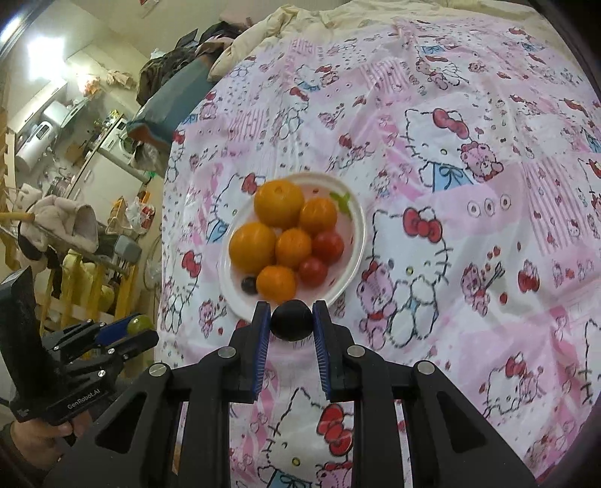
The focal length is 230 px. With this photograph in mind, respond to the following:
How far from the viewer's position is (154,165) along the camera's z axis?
72.5 cm

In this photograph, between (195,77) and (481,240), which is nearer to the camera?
(481,240)

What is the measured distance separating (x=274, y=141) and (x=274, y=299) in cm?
28.1

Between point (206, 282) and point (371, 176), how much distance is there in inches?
10.30

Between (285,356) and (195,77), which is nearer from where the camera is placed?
(285,356)

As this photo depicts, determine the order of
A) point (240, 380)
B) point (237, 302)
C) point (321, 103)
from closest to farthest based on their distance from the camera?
point (240, 380) < point (237, 302) < point (321, 103)

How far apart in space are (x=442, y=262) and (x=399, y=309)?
5.9cm

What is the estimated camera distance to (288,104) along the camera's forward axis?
363 mm

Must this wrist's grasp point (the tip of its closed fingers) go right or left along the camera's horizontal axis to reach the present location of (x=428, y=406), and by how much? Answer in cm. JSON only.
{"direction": "right", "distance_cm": 3.8}

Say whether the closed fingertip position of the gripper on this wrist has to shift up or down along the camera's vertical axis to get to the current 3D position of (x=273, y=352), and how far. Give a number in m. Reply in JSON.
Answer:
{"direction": "down", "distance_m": 0.077}

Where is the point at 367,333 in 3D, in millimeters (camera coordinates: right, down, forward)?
(70, 77, 196)

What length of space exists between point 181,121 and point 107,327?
0.53 meters

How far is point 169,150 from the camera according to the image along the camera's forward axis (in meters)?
0.48

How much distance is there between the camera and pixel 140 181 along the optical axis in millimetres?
2247

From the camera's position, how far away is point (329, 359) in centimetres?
7.4

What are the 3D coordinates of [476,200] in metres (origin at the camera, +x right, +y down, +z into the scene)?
(0.187, -0.050, 0.175)

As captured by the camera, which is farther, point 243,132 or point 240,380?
point 243,132

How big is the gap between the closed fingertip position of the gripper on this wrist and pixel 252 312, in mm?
136

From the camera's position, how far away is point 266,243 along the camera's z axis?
0.26 m

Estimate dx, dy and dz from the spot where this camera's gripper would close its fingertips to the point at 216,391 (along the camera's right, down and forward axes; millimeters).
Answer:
(-23, 5, -73)

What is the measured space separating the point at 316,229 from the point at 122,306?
1509mm

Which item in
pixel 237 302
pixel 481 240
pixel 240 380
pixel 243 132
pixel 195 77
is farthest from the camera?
pixel 195 77

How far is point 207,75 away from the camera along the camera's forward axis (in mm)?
607

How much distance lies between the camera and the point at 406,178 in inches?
8.91

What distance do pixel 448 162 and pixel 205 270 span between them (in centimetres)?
35.2

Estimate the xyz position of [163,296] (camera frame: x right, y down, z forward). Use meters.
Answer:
(-0.223, 0.082, 0.355)

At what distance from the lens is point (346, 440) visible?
14.2cm
